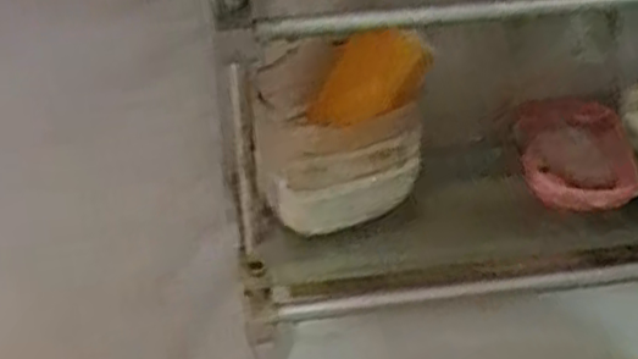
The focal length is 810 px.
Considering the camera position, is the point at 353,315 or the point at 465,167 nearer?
the point at 353,315

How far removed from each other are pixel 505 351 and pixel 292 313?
156 millimetres

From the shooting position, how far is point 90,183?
664 millimetres

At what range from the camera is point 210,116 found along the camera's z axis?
2.049ft

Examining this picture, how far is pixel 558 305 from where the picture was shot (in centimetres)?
58.8

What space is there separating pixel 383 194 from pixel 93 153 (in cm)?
24.0

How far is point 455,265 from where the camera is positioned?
577 mm

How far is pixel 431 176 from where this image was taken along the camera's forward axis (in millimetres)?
650

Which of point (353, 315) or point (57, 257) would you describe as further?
point (57, 257)

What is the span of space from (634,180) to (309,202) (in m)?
0.234

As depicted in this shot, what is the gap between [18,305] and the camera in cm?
69.6

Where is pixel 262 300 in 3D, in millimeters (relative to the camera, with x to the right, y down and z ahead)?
(-38, 82, 551)

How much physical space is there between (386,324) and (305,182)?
4.55 inches

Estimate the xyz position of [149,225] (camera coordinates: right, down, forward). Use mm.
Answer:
(-143, 38, 680)

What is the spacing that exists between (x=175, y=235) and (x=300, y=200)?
0.170m

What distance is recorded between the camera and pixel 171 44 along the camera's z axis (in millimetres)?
558

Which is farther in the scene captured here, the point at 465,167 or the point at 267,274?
the point at 465,167

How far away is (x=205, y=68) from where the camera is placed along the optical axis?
22.88 inches

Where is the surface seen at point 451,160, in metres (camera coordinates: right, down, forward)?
(0.107, -0.015, 0.651)

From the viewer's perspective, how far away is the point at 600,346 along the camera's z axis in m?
0.582

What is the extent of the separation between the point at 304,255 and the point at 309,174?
0.205 feet
